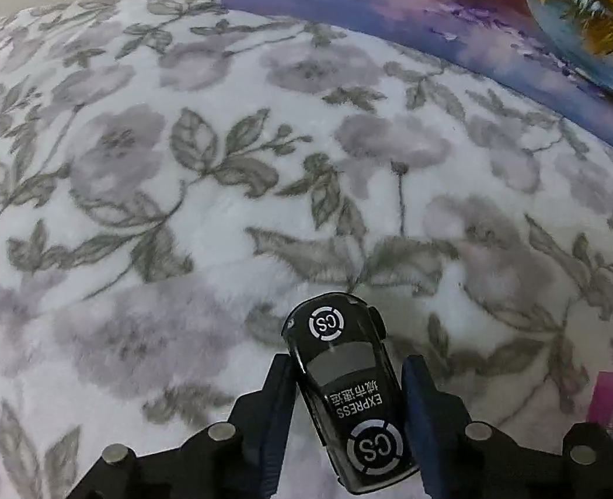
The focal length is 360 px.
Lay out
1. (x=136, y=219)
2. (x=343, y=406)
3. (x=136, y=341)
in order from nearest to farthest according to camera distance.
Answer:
1. (x=343, y=406)
2. (x=136, y=341)
3. (x=136, y=219)

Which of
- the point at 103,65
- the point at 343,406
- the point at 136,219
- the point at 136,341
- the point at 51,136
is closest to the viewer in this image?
the point at 343,406

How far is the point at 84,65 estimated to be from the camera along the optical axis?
210 mm

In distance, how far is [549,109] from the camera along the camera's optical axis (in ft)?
0.754

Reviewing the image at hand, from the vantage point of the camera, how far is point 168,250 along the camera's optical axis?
6.06 inches

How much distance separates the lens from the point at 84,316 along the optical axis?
13.6 cm

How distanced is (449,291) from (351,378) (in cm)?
7.3

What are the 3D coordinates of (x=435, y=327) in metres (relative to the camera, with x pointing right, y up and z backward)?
(0.056, -0.034, -0.147)

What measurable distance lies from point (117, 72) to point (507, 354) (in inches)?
11.59

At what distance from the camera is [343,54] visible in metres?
0.224

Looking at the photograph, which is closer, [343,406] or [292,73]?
[343,406]

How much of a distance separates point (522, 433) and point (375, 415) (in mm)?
91

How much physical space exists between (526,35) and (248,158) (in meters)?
0.221

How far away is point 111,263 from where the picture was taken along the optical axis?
14.9 centimetres

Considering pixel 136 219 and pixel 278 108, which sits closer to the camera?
pixel 136 219

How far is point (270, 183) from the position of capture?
0.562 ft

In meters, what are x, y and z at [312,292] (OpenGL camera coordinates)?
(0.002, -0.018, -0.150)

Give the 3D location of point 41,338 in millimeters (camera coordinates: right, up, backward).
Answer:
(-124, -38, -129)

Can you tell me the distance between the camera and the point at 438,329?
14.7 cm

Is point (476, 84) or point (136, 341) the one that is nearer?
point (136, 341)

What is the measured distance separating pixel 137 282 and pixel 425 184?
14.9cm

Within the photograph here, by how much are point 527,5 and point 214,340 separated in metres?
0.288

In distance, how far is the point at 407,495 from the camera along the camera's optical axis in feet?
0.382
